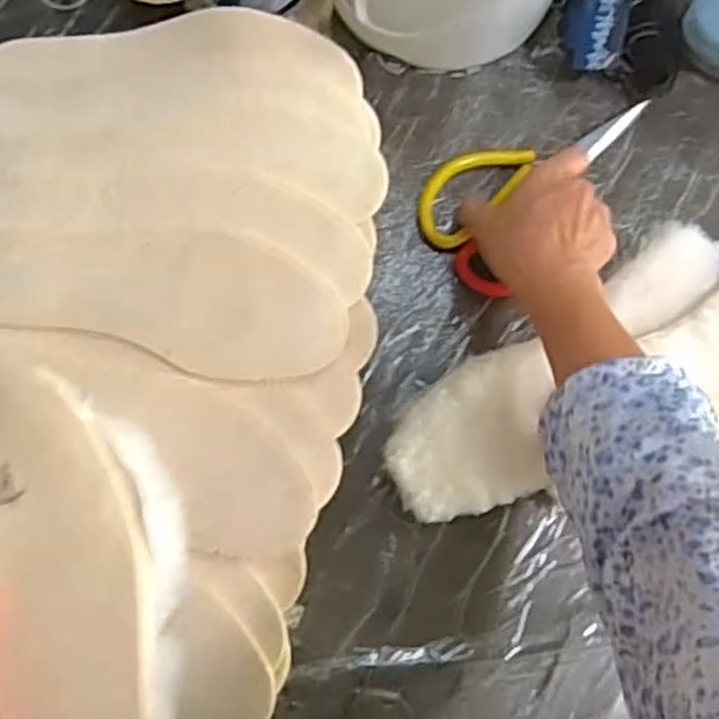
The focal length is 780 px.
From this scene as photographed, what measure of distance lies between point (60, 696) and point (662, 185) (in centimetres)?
50.0

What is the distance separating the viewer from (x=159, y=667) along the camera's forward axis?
32.1 cm

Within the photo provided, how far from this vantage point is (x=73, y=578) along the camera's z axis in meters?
0.32

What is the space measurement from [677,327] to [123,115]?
1.274 ft

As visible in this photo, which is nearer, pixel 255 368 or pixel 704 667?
pixel 704 667

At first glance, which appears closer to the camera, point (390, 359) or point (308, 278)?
point (308, 278)

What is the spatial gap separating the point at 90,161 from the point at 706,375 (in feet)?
1.38

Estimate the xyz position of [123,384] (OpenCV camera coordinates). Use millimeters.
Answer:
(-143, 15, 459)

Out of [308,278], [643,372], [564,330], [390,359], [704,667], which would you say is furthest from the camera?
[390,359]

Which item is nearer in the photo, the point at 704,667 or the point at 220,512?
the point at 704,667

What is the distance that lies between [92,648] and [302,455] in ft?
0.58

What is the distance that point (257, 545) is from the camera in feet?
1.48

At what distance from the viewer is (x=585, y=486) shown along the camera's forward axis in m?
0.36

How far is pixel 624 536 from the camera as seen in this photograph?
33.4 centimetres

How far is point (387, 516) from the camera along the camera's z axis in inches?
20.06

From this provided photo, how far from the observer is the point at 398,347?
53.6cm

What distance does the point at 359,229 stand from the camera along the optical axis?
1.592 feet

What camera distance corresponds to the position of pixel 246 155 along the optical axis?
482 millimetres

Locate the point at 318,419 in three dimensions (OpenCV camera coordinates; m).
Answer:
(-0.026, 0.036, 0.471)

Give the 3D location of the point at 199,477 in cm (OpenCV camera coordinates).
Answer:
(-9.5, 6.9, 45.4)

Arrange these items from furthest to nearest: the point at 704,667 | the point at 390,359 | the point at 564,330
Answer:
the point at 390,359 > the point at 564,330 > the point at 704,667

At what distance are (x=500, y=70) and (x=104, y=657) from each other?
0.48 metres

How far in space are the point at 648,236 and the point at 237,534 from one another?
34.0cm
